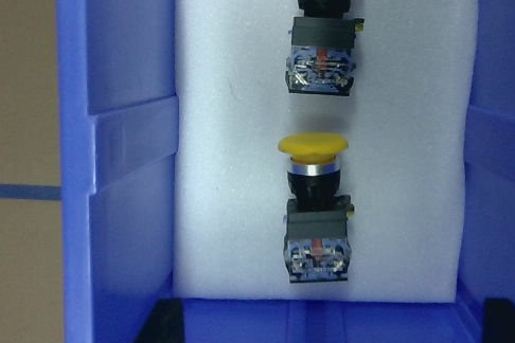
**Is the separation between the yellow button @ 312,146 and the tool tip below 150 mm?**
yes

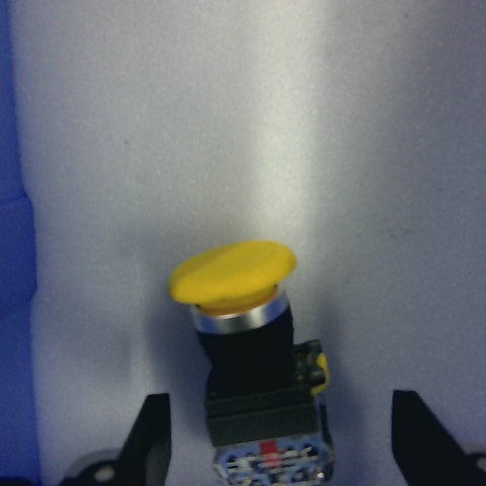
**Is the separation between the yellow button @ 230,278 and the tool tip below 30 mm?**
no

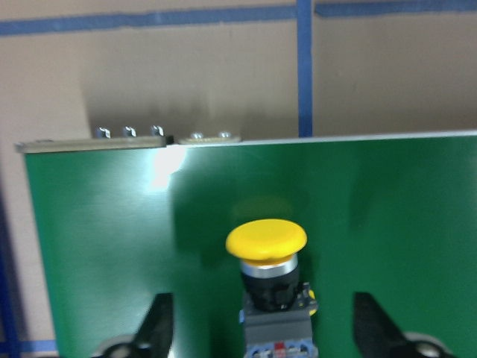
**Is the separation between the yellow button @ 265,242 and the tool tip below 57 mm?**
yes

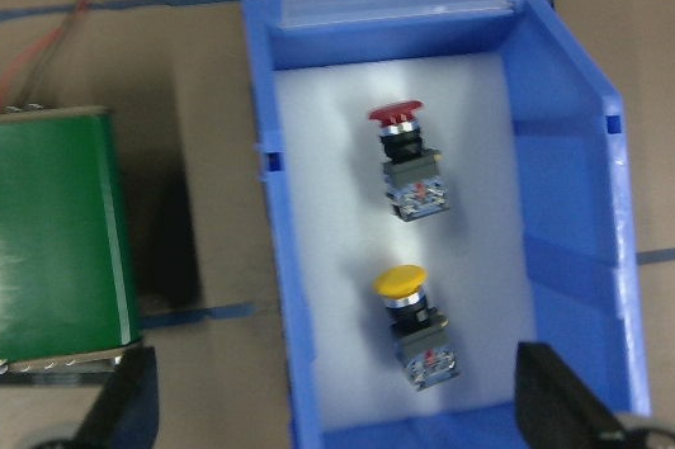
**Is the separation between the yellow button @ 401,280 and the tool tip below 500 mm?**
yes

